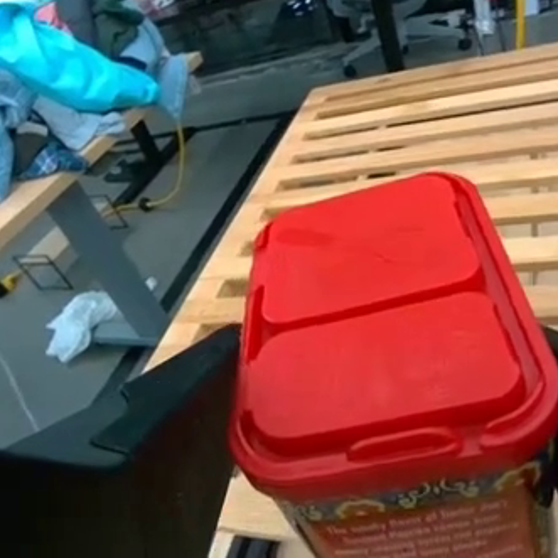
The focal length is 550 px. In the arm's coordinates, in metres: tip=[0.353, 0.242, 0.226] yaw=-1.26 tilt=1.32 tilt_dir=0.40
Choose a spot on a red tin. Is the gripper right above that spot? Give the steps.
Red tin: at (393, 316)
Where the gripper would land: (372, 356)
Gap right in the picture ≈ 0.008 m
Gap up in the picture ≈ -0.011 m, ignoring height (the point only appears above the landing spot because of the viewpoint)
Picture right, in the arm's axes = (cos(yaw), sin(yaw)) = (cos(-1.26), sin(-1.26)) = (0.306, -0.952)
Picture up, in the arm's axes = (-sin(yaw), cos(yaw)) = (0.952, 0.306)
Move = gap right × picture right + gap up × picture up = 0.008 × (0.306, -0.952) + (-0.011) × (0.952, 0.306) = (-0.008, -0.011) m
Target = tip + move = (0.353, 0.242) + (-0.008, -0.011) = (0.345, 0.231) m
Length of the move = √((-0.008)² + (-0.011)²) = 0.014 m
Lined up (within 0.02 m)? 0.014 < 0.02, so yes
